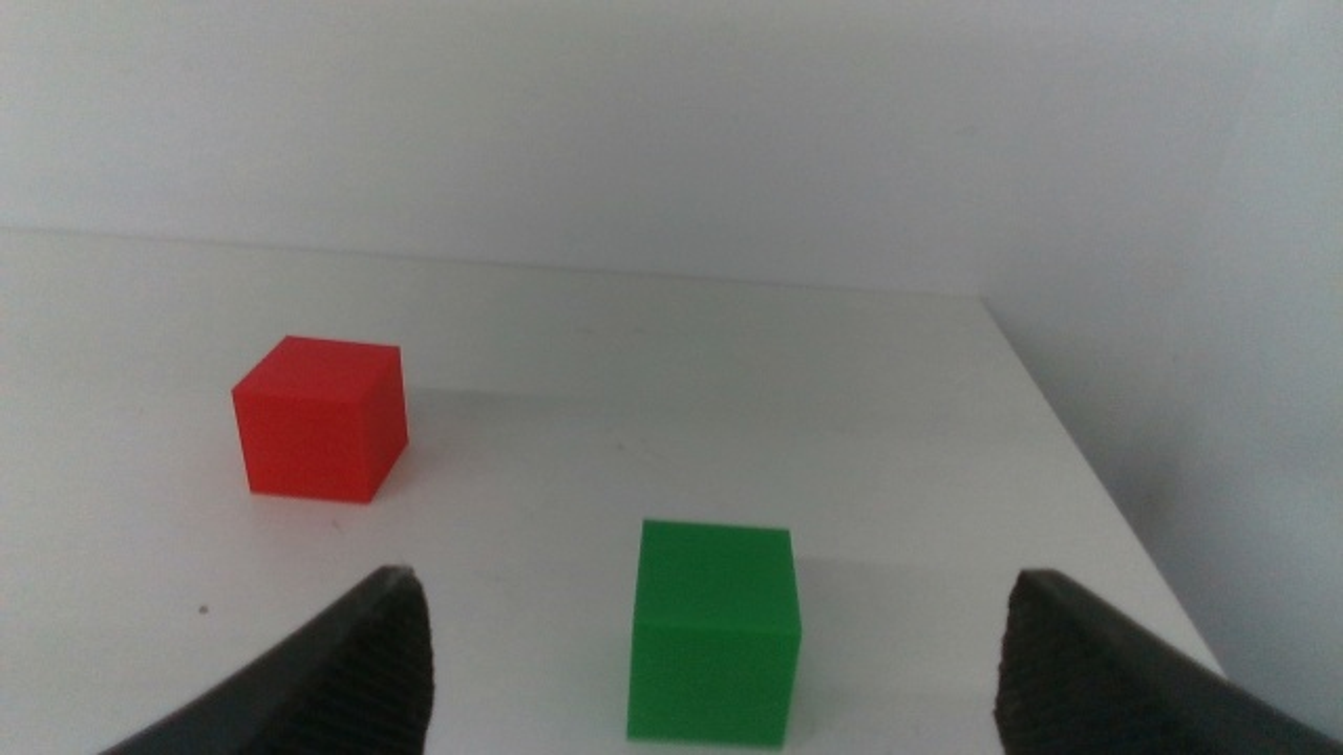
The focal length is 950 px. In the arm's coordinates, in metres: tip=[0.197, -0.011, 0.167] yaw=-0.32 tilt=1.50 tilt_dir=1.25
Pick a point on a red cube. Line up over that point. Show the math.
Red cube: at (320, 397)
Spot straight below the gripper: below the picture
Error right in the picture ≈ -0.141 m
Error up in the picture ≈ 0.244 m
Picture right, in the arm's axes = (cos(yaw), sin(yaw)) = (cos(-0.32), sin(-0.32)) = (0.949, -0.315)
Picture up, in the arm's axes = (-sin(yaw), cos(yaw)) = (0.315, 0.949)
Move = error right × picture right + error up × picture up = -0.141 × (0.949, -0.315) + 0.244 × (0.315, 0.949) = (-0.057, 0.276) m
Target = tip + move = (0.197, -0.011) + (-0.057, 0.276) = (0.140, 0.265) m
Distance to move = √((-0.057)² + 0.276²) = 0.282 m
Lined up already (within 0.02 m)? 0.282 ≥ 0.02, so no
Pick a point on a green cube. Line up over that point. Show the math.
Green cube: at (716, 594)
Spot straight below the gripper: below the picture
Error right in the picture ≈ 0.013 m
Error up in the picture ≈ 0.142 m
Picture right, in the arm's axes = (cos(yaw), sin(yaw)) = (cos(-0.32), sin(-0.32)) = (0.949, -0.315)
Picture up, in the arm's axes = (-sin(yaw), cos(yaw)) = (0.315, 0.949)
Move = error right × picture right + error up × picture up = 0.013 × (0.949, -0.315) + 0.142 × (0.315, 0.949) = (0.057, 0.131) m
Target = tip + move = (0.197, -0.011) + (0.057, 0.131) = (0.254, 0.120) m
Distance to move = √(0.057² + 0.131²) = 0.143 m
Lined up already (within 0.02 m)? 0.143 ≥ 0.02, so no
